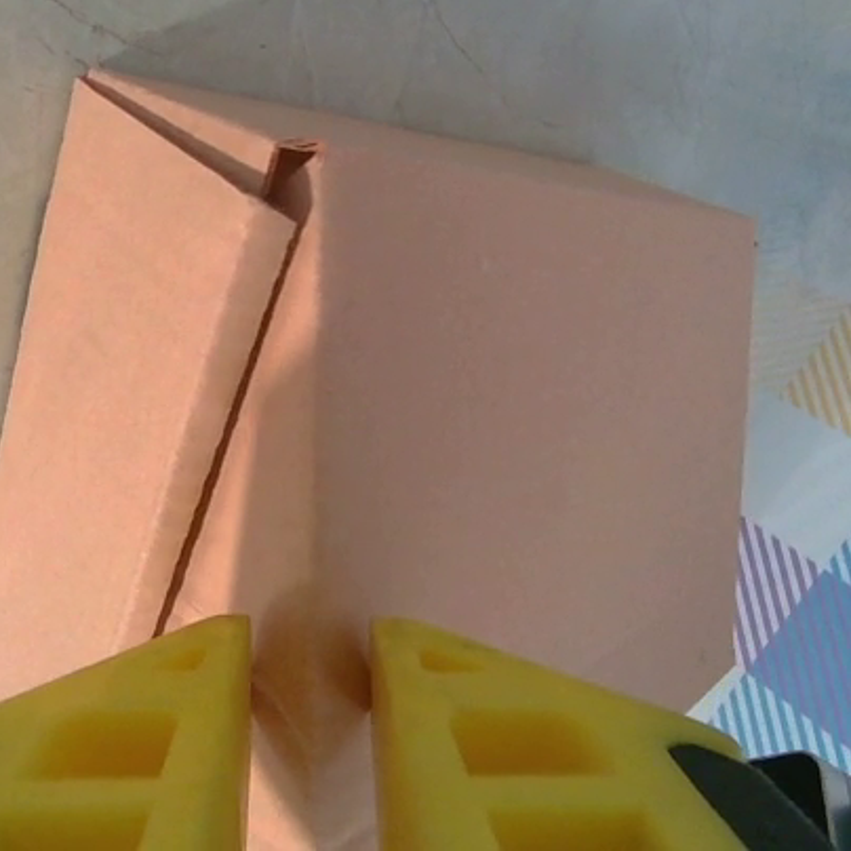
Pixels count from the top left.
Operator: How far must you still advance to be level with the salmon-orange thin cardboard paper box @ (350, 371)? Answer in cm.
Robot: About 1.0 cm, forward only.
